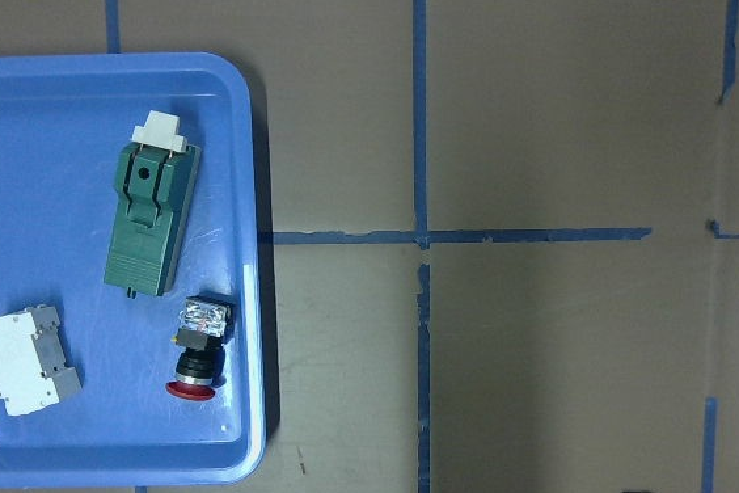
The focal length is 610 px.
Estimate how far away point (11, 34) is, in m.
0.477
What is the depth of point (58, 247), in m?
0.493
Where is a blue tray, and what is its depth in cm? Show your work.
Location: (47, 123)
Endpoints: (104, 56), (112, 484)
Span in pixels = sqrt((112 - 104)**2 + (484 - 56)**2) = 428 px
Actual span ~ 33.4 cm
Distance = focal length * actual span / span in pixels = 610 * 33.4 / 428 = 47.6 cm
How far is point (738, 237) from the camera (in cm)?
49.2
